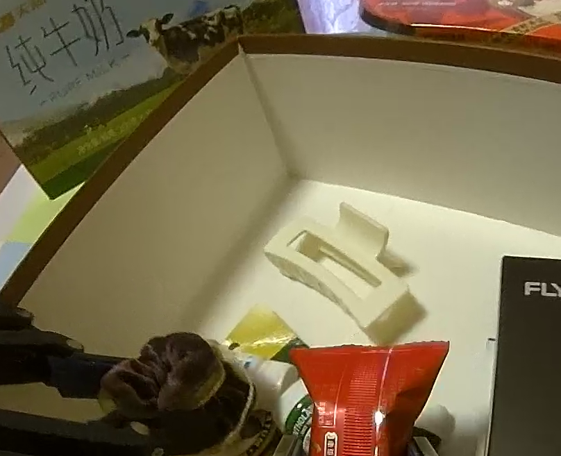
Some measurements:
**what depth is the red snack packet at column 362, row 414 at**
Roughly 12.5 cm.

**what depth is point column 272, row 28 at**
Roughly 42.2 cm.

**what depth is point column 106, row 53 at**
Roughly 38.7 cm.

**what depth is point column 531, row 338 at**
Roughly 16.1 cm.

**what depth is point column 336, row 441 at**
Roughly 12.4 cm.

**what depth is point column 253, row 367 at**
Roughly 24.6 cm.

